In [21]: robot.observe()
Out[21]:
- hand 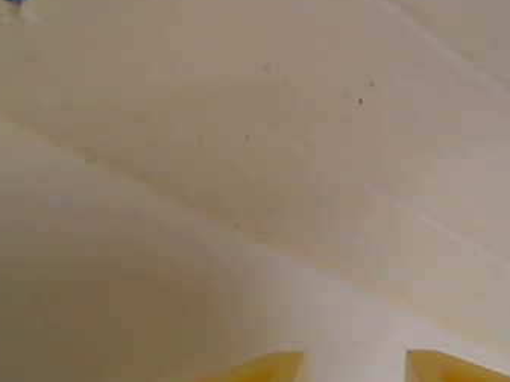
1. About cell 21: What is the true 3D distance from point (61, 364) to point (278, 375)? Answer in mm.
39
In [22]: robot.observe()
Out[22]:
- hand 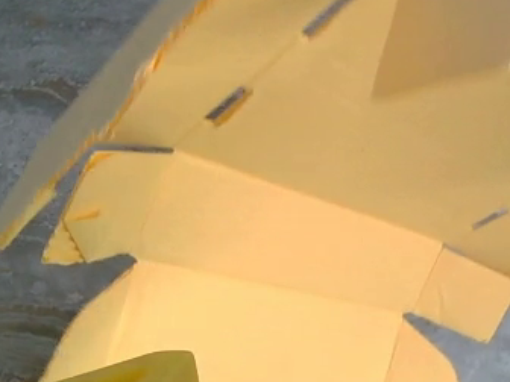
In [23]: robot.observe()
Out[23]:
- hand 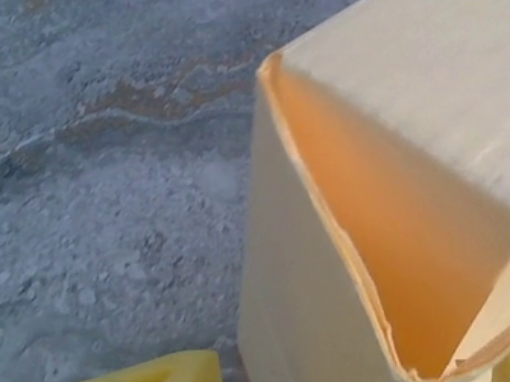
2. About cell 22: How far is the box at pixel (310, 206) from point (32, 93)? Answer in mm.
159
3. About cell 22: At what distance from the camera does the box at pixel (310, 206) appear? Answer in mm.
235
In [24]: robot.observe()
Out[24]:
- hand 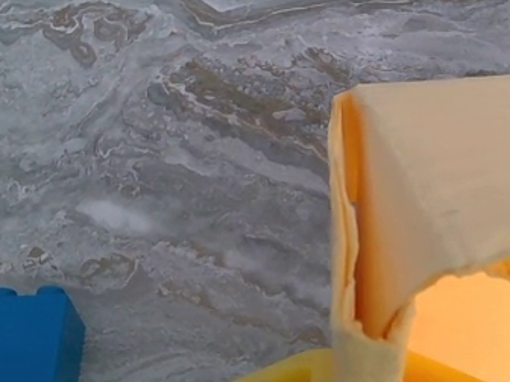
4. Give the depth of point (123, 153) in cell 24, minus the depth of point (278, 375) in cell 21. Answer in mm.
206
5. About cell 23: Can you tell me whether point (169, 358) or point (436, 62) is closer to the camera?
point (436, 62)
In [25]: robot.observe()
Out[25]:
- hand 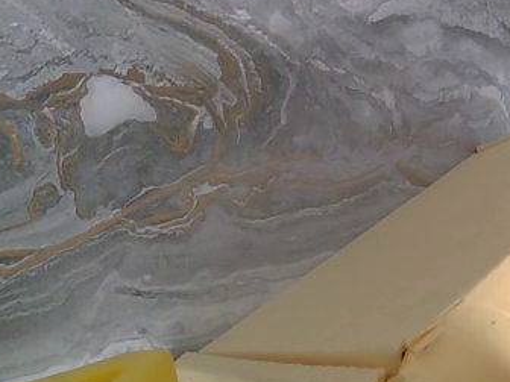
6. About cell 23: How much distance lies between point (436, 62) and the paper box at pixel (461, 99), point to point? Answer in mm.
6
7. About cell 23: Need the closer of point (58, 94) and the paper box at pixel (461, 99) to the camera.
paper box at pixel (461, 99)
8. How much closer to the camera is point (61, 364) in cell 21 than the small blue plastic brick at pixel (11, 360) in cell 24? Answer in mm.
104
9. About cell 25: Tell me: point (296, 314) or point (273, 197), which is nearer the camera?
point (296, 314)
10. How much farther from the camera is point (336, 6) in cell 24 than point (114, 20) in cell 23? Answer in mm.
163
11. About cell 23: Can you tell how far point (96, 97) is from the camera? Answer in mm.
176
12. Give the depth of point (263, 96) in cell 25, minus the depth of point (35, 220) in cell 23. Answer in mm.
49
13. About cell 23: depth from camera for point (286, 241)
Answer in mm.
86
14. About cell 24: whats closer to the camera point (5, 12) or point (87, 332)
point (87, 332)
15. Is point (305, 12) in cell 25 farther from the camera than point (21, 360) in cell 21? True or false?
true
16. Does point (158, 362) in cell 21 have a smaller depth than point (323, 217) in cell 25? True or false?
true
